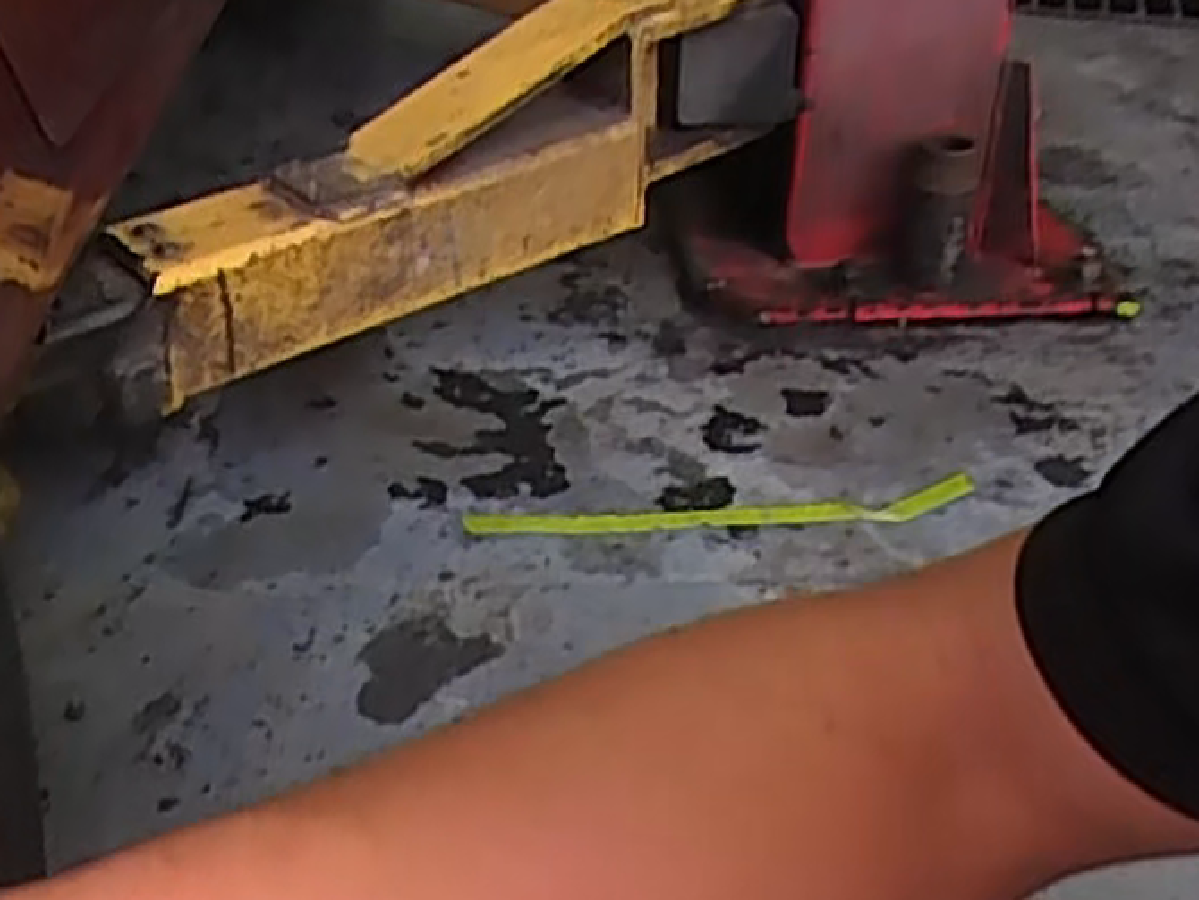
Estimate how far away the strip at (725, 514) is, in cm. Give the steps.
Edge pixels: (466, 531), (974, 491)
Real size ≈ 38.5 cm
Size in the image = sqrt((974 - 466)^2 + (531 - 491)^2) = 510 px
Focal length ≈ 1360 px
Depth = focal length * real size / size in the image = 1360 * 38.5 / 510 = 102.7 cm
